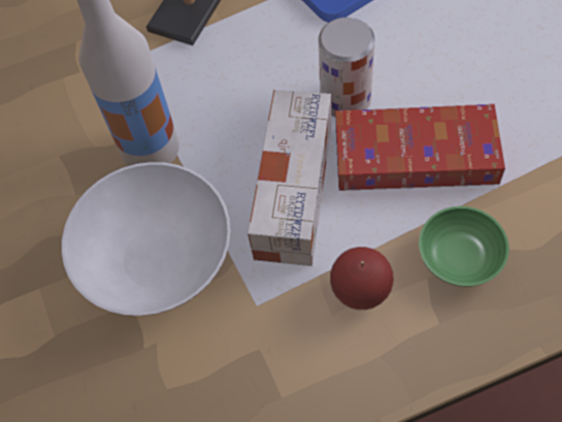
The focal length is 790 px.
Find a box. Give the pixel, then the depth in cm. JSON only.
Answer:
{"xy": [291, 179], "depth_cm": 88.8}

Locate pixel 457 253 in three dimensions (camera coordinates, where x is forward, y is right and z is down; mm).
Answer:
(904, 202, 48)

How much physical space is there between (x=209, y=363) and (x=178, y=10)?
1.655 ft

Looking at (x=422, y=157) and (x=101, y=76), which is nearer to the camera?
(x=101, y=76)

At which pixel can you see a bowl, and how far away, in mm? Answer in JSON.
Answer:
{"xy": [145, 238], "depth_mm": 939}

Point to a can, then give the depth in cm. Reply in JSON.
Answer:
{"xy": [346, 63], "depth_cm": 90.4}

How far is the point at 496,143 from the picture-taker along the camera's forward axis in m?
0.930

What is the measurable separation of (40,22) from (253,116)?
0.356 meters

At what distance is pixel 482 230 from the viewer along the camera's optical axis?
909 millimetres

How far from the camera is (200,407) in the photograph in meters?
0.843

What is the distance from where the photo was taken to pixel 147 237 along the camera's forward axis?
3.083ft

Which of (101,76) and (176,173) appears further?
(176,173)

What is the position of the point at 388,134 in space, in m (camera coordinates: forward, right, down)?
(0.946, 0.128, -0.091)

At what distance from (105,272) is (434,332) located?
38.0 cm

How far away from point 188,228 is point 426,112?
320 mm

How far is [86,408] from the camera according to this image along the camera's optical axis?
0.850 meters

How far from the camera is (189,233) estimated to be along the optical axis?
36.87 inches

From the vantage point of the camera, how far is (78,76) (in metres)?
1.069

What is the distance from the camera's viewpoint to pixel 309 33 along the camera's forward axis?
3.533ft

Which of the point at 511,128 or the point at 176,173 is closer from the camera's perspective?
the point at 176,173
